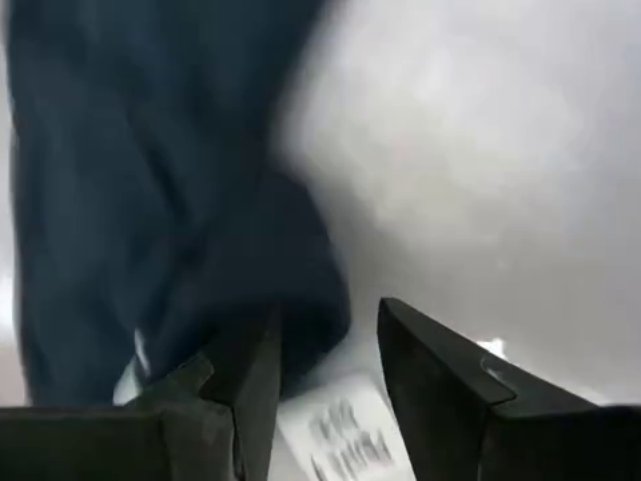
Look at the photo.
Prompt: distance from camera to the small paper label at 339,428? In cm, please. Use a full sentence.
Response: From where the picture was taken, the small paper label at 339,428 is about 16.1 cm away.

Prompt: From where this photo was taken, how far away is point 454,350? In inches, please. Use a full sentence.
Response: In this image, the depth of point 454,350 is roughly 3.0 in.

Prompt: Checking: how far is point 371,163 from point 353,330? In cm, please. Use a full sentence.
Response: The real-world distance between point 371,163 and point 353,330 is approximately 6.1 cm.

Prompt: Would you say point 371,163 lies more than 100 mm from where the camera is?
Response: yes

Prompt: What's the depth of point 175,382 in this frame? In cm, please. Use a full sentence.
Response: In camera coordinates, point 175,382 has a depth of 6.3 cm.

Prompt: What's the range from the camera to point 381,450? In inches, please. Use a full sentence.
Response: From where the picture was taken, point 381,450 is about 6.1 in away.

